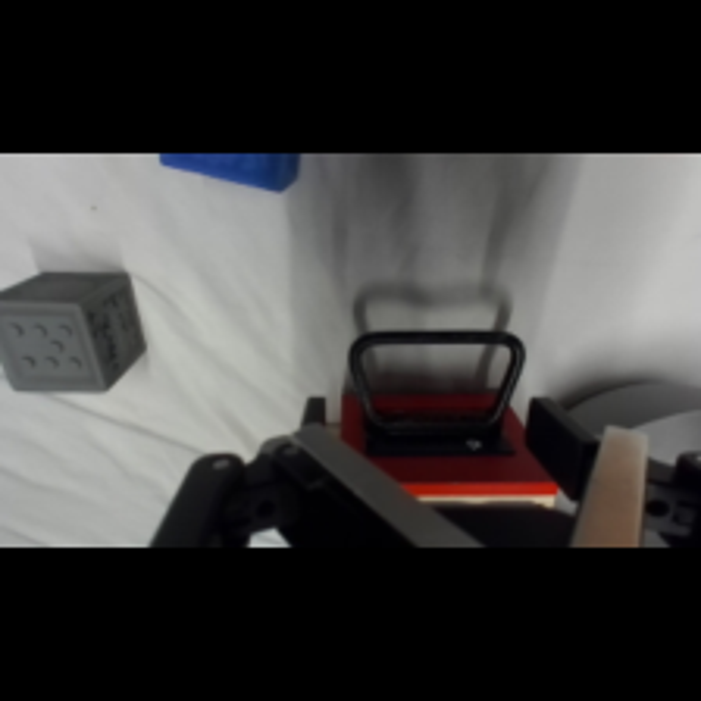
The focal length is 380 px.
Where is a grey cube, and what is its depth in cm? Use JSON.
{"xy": [70, 330], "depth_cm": 20.5}
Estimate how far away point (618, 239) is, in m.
0.226
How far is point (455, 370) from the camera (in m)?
0.268
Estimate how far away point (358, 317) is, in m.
0.250
